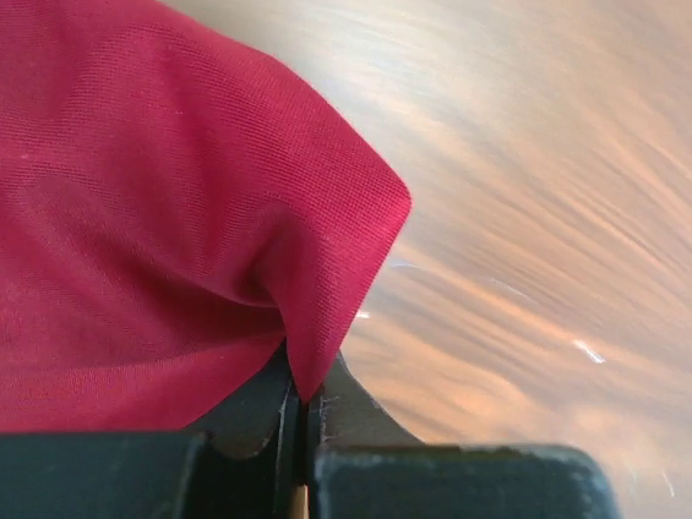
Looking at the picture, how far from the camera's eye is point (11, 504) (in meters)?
0.030

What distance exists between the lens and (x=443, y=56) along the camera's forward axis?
16.2cm

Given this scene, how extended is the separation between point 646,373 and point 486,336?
13.5 centimetres

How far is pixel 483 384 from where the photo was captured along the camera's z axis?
0.255m

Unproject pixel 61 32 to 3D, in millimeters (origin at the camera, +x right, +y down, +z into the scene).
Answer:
(-72, -58, 119)

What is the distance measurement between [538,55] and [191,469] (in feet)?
0.597

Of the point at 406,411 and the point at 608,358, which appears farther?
the point at 608,358

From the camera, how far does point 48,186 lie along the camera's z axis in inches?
5.15

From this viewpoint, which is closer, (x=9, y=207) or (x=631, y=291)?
(x=9, y=207)

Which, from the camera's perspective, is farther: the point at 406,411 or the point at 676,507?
the point at 676,507

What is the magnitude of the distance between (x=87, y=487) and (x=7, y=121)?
13.0 centimetres

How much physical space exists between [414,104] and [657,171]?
0.415ft

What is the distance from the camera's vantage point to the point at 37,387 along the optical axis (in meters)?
0.160

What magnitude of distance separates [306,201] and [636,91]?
0.163 meters

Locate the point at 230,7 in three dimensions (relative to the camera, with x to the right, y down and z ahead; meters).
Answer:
(-0.034, -0.073, 0.138)

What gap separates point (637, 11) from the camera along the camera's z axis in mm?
174

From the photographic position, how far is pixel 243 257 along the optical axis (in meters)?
0.123

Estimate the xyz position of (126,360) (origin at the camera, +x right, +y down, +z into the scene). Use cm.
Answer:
(-7.4, 3.4, 16.0)

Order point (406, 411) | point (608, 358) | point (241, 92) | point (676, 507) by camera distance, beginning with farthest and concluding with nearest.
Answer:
1. point (676, 507)
2. point (608, 358)
3. point (406, 411)
4. point (241, 92)

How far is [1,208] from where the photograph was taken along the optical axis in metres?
0.133

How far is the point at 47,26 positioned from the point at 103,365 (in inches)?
4.11

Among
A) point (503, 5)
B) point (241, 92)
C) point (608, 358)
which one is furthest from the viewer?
point (608, 358)

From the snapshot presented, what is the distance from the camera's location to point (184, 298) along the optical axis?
15.2cm
